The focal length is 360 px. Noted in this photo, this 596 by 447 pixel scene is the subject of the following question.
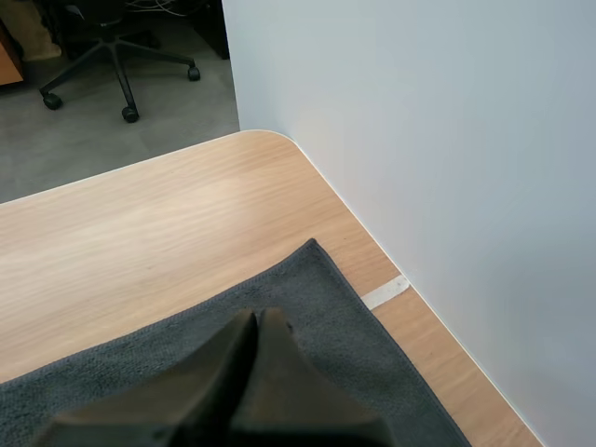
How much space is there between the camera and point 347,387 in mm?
219

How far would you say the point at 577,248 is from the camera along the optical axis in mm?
143

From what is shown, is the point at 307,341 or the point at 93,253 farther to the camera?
the point at 93,253

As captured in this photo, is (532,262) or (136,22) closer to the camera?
(532,262)

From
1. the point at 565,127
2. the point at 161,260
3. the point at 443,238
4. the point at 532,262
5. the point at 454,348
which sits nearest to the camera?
the point at 565,127

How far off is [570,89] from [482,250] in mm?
90

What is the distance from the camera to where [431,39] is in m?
0.17

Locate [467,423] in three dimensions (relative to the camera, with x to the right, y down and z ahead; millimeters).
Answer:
(98, 117, 212)

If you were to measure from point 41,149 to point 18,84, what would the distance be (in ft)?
1.66

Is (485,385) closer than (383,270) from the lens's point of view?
Yes

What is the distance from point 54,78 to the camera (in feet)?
4.71

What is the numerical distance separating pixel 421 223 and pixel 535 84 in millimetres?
110

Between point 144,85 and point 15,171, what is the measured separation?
2.083ft

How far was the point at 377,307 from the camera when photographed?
255mm

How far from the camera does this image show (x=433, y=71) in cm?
17.3

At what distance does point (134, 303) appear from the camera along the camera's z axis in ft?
0.82

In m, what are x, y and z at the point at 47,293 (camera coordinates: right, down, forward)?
(-0.179, 0.047, 0.251)

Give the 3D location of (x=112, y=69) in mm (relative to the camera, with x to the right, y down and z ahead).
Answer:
(-884, -734, 1664)

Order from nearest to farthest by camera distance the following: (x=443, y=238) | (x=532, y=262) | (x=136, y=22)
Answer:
1. (x=532, y=262)
2. (x=443, y=238)
3. (x=136, y=22)

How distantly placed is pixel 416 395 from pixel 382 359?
0.03 m

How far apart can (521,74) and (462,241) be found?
9.4 centimetres

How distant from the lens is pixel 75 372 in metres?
0.22

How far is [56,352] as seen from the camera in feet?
0.74
